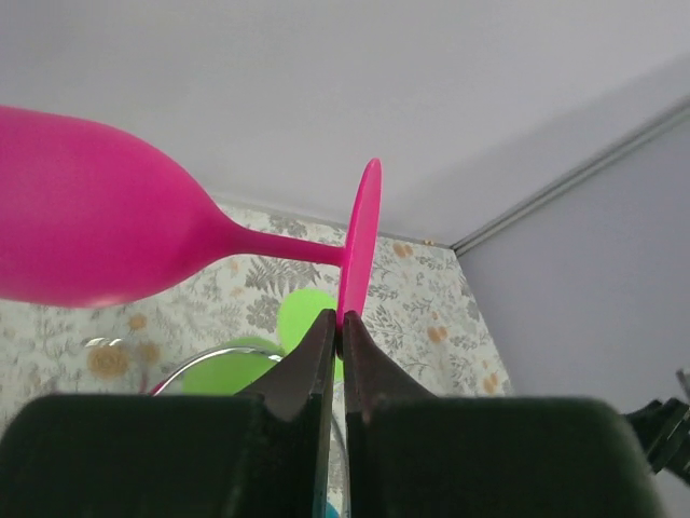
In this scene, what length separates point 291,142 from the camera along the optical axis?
61.2 centimetres

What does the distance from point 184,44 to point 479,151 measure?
0.55m

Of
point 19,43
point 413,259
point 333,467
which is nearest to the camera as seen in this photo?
point 19,43

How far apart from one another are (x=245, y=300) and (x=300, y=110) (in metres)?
0.27

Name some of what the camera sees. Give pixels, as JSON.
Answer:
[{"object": "pink wine glass", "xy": [86, 221]}]

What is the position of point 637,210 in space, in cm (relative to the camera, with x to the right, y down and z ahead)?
(62.6, -11.6, 89.5)

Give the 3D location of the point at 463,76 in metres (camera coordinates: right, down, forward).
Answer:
(0.163, -0.267, 0.590)

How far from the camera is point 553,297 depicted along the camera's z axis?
1.00 m

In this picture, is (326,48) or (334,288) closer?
(326,48)

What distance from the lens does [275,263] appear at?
672 millimetres

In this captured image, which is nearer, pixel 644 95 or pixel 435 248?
pixel 644 95

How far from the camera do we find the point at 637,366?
0.87 m

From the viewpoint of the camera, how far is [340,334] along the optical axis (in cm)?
12.8

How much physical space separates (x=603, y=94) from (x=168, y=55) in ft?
2.33

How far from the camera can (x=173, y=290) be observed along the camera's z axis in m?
0.53

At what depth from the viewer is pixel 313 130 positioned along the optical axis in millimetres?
602

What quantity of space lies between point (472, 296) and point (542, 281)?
0.565 feet

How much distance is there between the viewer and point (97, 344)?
439mm
